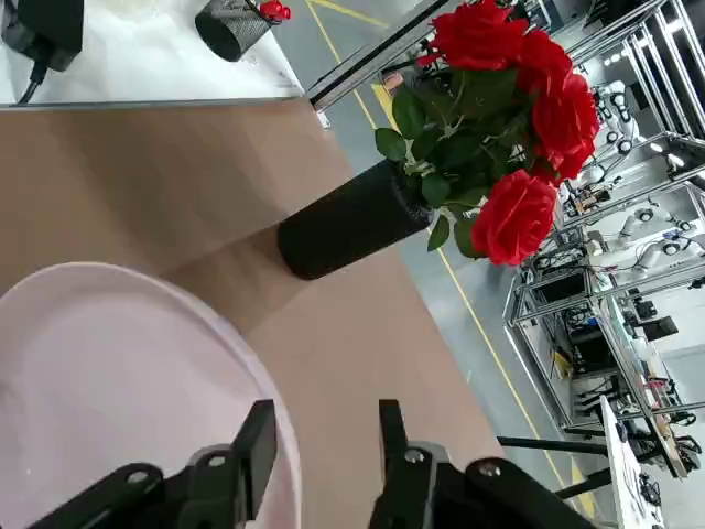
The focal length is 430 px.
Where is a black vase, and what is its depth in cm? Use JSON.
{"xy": [372, 212], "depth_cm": 49.3}
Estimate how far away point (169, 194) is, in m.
0.46
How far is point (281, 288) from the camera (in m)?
0.55
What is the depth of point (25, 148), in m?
0.36
